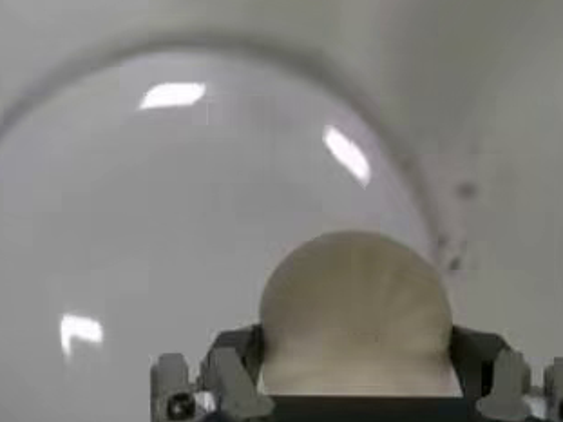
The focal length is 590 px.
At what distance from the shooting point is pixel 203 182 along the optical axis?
0.409m

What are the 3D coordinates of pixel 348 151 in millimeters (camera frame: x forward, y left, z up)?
(405, -47, 41)

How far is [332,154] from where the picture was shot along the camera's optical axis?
0.408 m

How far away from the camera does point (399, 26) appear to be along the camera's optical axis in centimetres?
42.4

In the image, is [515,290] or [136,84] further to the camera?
[515,290]

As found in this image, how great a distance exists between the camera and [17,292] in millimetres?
396

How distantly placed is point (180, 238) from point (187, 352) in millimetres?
78

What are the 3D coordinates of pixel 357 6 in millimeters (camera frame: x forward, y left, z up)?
(421, -55, 147)

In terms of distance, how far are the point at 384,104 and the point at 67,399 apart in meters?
0.294

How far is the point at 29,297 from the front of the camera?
398 millimetres

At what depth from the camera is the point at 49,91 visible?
1.320 feet

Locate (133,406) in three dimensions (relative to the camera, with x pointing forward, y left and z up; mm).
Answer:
(408, 98, -131)

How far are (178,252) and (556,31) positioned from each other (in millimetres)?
327

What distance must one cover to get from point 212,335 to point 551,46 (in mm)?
331

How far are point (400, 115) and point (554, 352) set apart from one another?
218 mm

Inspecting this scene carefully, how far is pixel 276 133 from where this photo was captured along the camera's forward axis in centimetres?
40.8

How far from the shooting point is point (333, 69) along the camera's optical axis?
0.421 m

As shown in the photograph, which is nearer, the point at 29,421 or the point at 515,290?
the point at 29,421

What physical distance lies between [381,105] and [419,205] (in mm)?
77

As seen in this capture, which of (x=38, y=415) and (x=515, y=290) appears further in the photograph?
(x=515, y=290)

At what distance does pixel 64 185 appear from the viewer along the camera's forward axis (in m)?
0.394
